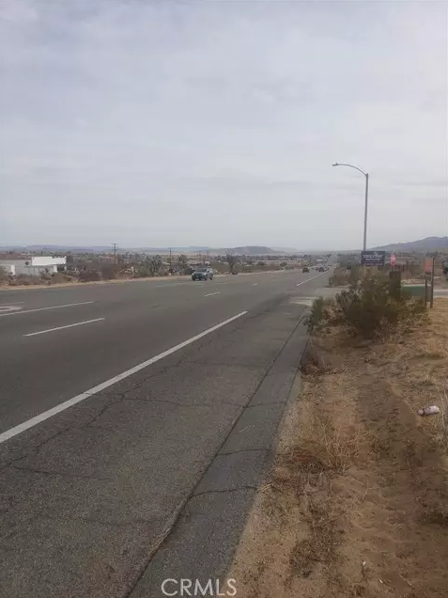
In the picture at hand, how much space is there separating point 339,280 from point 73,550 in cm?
4447

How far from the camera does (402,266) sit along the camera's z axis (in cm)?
5971

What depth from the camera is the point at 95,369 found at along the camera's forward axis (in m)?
9.61

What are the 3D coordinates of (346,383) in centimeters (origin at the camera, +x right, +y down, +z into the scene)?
(209, 144, 941)

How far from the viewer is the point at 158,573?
356 centimetres

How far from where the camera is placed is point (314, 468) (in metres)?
5.33

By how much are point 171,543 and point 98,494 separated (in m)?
1.03

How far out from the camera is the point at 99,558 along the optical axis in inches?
145

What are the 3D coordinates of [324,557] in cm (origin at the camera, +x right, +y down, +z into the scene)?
(70, 180, 382)

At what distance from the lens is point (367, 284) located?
15.2 meters

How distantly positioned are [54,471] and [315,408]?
3.86 meters

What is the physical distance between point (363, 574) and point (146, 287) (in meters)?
35.1

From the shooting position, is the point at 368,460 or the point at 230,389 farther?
the point at 230,389

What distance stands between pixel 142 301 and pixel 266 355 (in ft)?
45.6

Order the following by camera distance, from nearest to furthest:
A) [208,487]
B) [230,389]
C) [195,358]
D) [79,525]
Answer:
[79,525] → [208,487] → [230,389] → [195,358]

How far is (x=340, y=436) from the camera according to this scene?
6.26 metres

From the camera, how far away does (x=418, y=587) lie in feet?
11.5

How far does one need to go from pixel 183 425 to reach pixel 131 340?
257 inches

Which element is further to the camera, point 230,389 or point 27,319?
point 27,319

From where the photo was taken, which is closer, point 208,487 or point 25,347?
point 208,487

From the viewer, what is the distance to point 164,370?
9.66 metres

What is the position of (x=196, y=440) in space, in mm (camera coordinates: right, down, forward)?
(-305, 1583, 6134)

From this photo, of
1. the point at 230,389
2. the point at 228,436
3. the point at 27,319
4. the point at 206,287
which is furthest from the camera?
the point at 206,287
